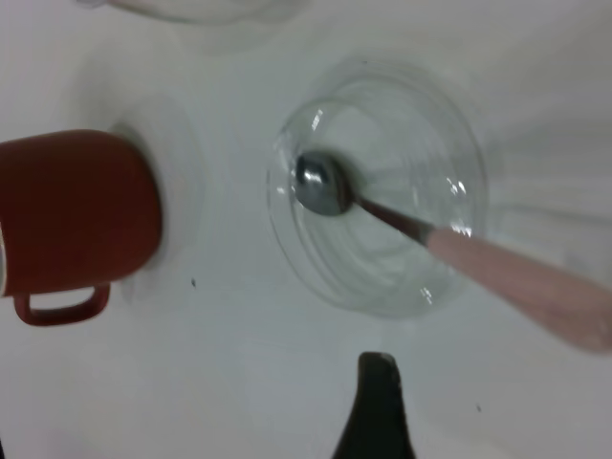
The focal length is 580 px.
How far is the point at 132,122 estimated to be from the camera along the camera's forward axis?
350mm

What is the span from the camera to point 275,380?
11.40 inches

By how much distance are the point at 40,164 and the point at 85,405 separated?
29.2cm

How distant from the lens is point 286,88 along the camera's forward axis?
0.800 feet

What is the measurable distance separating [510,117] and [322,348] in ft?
0.43

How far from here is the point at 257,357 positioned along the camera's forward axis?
0.978ft

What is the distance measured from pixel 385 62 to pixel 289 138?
59mm

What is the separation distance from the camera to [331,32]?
8.65 inches

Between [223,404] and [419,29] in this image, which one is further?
[223,404]

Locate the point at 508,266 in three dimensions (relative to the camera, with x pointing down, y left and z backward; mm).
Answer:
(10, -65, -183)

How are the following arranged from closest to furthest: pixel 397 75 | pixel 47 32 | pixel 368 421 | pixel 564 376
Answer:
pixel 368 421 < pixel 564 376 < pixel 397 75 < pixel 47 32

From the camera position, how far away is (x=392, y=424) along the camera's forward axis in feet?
0.31

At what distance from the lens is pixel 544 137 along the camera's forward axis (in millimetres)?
167

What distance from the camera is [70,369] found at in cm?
53.3

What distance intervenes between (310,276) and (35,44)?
1.044ft

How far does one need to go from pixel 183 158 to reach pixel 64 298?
0.26m

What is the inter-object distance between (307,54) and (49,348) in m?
0.46

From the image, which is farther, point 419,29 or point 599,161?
point 419,29

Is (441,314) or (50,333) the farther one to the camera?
(50,333)

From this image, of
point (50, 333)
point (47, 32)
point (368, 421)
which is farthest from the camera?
point (50, 333)

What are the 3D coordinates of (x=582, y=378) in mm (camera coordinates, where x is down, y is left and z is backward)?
(42, -82, -172)

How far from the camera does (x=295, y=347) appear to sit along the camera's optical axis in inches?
10.75

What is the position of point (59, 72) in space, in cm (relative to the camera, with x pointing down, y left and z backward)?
(-11.6, 17.1, -41.7)
